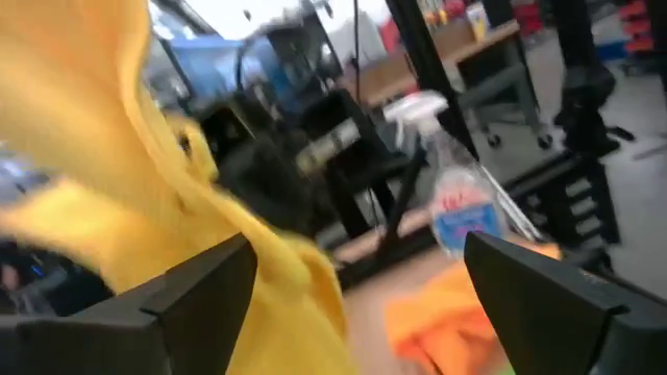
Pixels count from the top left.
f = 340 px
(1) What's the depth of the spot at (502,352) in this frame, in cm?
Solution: 38.7 cm.
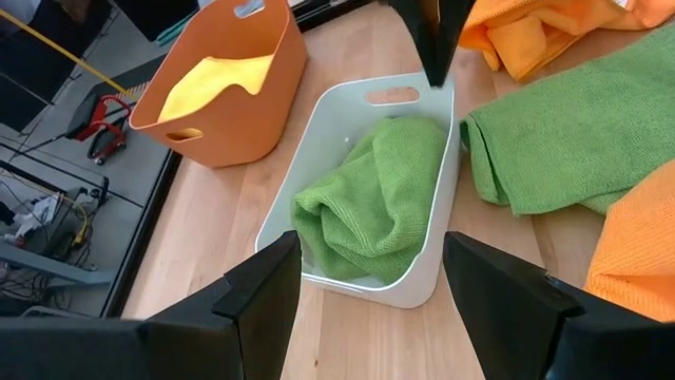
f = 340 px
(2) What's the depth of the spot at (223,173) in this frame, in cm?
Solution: 51.5 cm.
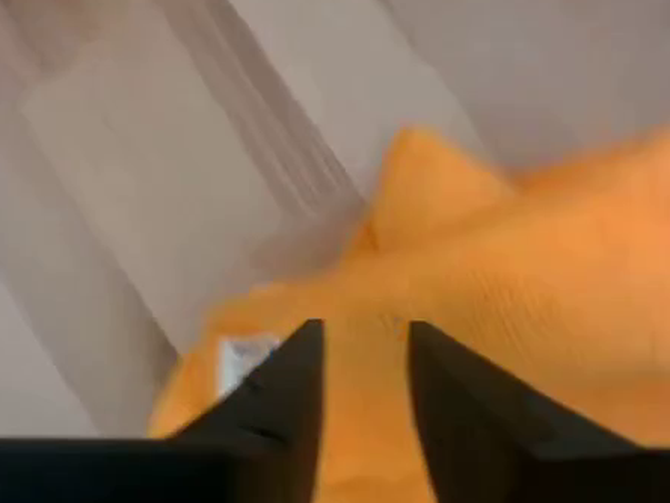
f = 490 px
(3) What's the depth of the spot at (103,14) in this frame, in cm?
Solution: 18.4 cm.
